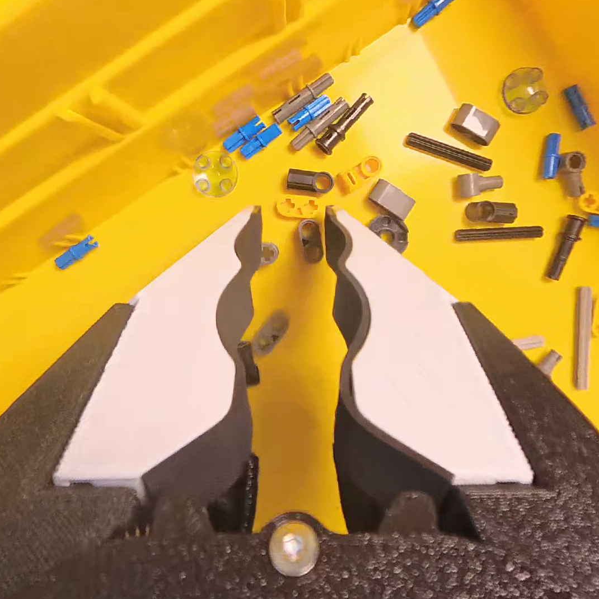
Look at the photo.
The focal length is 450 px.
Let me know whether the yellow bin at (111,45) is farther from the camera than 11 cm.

nope

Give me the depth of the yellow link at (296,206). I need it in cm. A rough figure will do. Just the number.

15

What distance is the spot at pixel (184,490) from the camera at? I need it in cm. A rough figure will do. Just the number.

7

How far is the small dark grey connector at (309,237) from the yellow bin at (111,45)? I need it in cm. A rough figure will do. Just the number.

9

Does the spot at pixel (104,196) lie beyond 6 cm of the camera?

yep

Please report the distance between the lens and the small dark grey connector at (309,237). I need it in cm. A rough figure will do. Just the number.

15

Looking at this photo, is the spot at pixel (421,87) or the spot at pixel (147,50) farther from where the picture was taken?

spot at pixel (421,87)

